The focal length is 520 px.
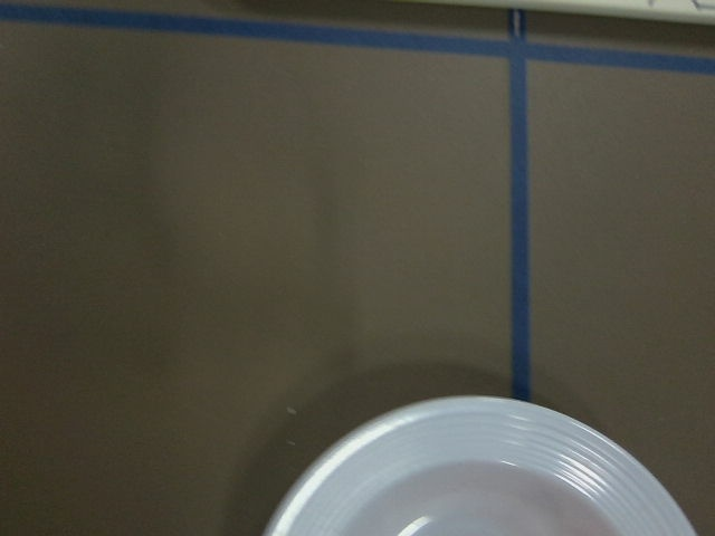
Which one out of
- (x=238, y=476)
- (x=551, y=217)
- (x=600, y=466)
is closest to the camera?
(x=600, y=466)

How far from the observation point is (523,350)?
26.7cm

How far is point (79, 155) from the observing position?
266 millimetres

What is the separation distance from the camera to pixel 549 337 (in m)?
0.268

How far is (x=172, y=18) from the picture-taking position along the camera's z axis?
0.277m

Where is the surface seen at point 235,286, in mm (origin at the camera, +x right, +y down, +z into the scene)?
(-62, 8, 264)

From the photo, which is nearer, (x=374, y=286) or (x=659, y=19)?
(x=374, y=286)

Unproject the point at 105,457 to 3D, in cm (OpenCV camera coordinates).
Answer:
(-12.2, 9.0, 25.1)

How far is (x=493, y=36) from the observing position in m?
0.286

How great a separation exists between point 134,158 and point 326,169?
0.099 m

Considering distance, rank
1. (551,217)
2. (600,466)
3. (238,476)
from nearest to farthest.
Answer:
(600,466) → (238,476) → (551,217)

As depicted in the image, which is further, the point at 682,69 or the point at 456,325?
the point at 682,69

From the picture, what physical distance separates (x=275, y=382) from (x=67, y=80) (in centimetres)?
19.1

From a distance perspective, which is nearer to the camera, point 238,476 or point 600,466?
point 600,466

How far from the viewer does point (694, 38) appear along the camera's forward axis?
0.960 feet

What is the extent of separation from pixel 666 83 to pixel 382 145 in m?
0.164

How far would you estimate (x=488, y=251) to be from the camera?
0.892ft

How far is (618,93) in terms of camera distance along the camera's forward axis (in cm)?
28.6

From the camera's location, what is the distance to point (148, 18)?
0.907ft

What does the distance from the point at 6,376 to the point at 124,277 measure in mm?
73

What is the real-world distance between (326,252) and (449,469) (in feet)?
0.389

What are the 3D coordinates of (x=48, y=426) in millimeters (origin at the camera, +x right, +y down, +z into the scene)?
(-150, 75, 251)

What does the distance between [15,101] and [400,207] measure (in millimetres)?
207
